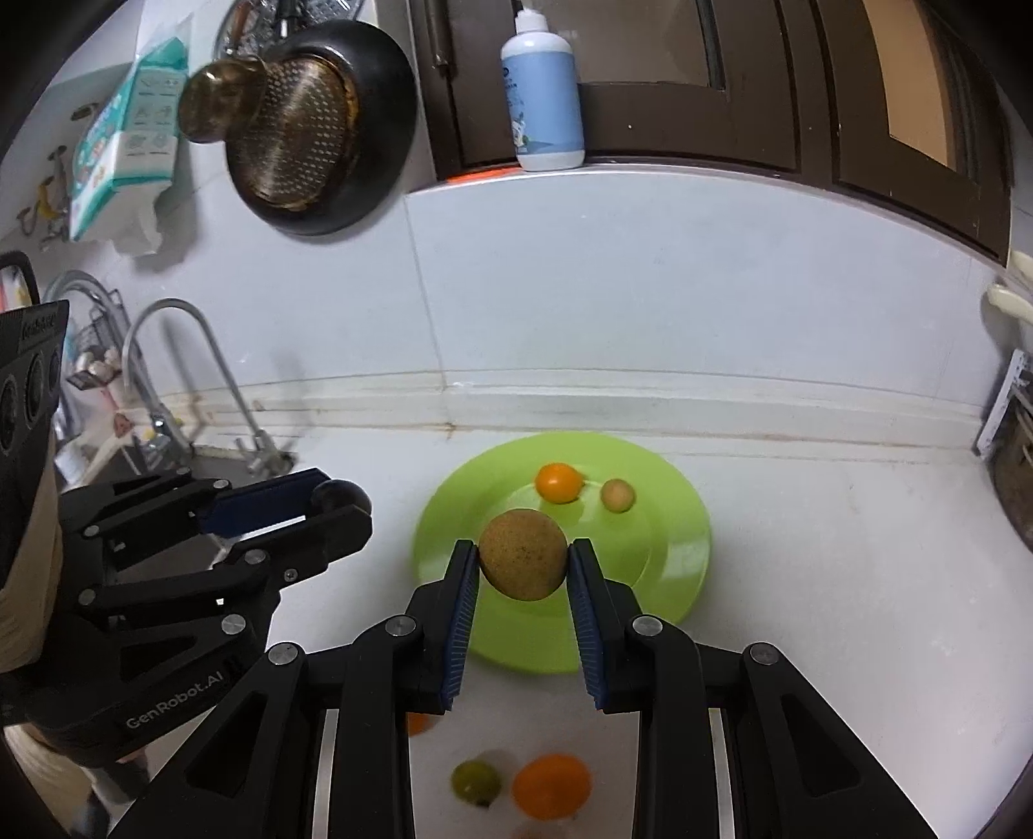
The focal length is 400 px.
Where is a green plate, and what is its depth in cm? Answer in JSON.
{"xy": [671, 568], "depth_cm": 24.9}
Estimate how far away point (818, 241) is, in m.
0.237
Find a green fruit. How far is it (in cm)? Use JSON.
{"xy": [476, 780], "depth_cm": 14.9}
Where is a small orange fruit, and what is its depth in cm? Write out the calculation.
Location: (558, 483)
Edges: (537, 474), (580, 492)
Size in the image = sqrt((580 - 537)^2 + (492 - 474)^2) = 47 px
Real size: about 3.7 cm
Depth = focal length * real size / size in the image = 400 * 3.7 / 47 = 31.5 cm
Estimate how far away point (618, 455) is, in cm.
33.9
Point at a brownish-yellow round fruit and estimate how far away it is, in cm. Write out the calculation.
Location: (523, 561)
Edges: (523, 509), (523, 601)
Size in the image = 601 - 509 = 92 px
Real size: about 2.8 cm
Depth = focal length * real size / size in the image = 400 * 2.8 / 92 = 12.2 cm
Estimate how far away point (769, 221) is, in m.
0.241
